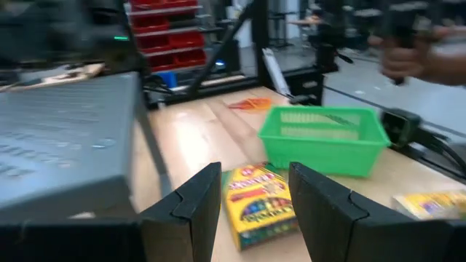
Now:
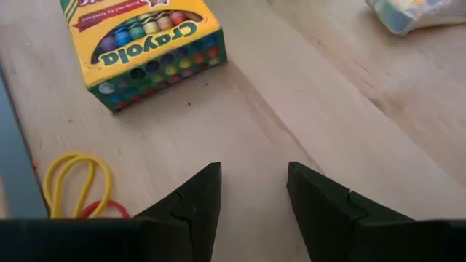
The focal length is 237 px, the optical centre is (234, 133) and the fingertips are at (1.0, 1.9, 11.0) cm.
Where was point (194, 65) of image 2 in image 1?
[290, 229]
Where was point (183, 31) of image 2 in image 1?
[286, 209]
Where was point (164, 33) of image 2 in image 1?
[276, 209]
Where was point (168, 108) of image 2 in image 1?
[273, 253]
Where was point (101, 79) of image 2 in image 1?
[245, 229]
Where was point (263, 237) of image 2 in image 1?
out of view
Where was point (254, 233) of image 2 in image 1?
out of view
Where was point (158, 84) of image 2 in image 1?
[270, 236]
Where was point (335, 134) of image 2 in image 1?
out of view
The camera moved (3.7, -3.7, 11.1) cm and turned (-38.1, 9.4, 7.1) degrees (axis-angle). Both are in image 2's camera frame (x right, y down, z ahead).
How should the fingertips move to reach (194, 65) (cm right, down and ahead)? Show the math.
In image 1: (290, 229)
Lens distortion: small
With the camera's turn undone = (290, 229) rotated by (38.1, -9.4, -7.1) degrees = (249, 60)
Parallax in x = 249 - 194 = 55 px
Pixels from centre = 249 - 234 = 15 px
Depth = (focal length · move right - pixels from centre · move ahead) / parallax = (237 · 3.7 - 15 · 11.1) / 55 = (876.9 - 166.5) / 55 = 710.4 / 55 = 12.9 cm
Right of the camera = (x - centre x) · depth / focal length = (194 - 234) · 12.9 / 237 = -2.2 cm
Down from the camera = (y - centre y) · depth / focal length = (65 - 133) · 12.9 / 237 = -3.7 cm
Offset = (right, down, depth) - fingertips = (-2.2, -3.7, 12.9) - (1.0, 1.9, 11.0) = (-3.2, -5.6, 1.9) cm
Between the fingers? no
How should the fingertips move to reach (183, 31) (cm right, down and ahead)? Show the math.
In image 1: (286, 209)
Lens distortion: small
With the camera's turn undone = (286, 209) rotated by (38.1, -9.4, -7.1) degrees = (244, 41)
Parallax in x = 244 - 183 = 61 px
Pixels from centre = 244 - 234 = 10 px
Depth = (focal length · move right - pixels from centre · move ahead) / parallax = (237 · 3.7 - 10 · 11.1) / 61 = (876.9 - 111) / 61 = 765.9 / 61 = 12.6 cm
Right of the camera = (x - centre x) · depth / focal length = (183 - 234) · 12.6 / 237 = -2.7 cm
Down from the camera = (y - centre y) · depth / focal length = (31 - 133) · 12.6 / 237 = -5.4 cm
Offset = (right, down, depth) - fingertips = (-2.7, -5.4, 12.6) - (1.0, 1.9, 11.0) = (-3.7, -7.3, 1.6) cm
Between the fingers? no
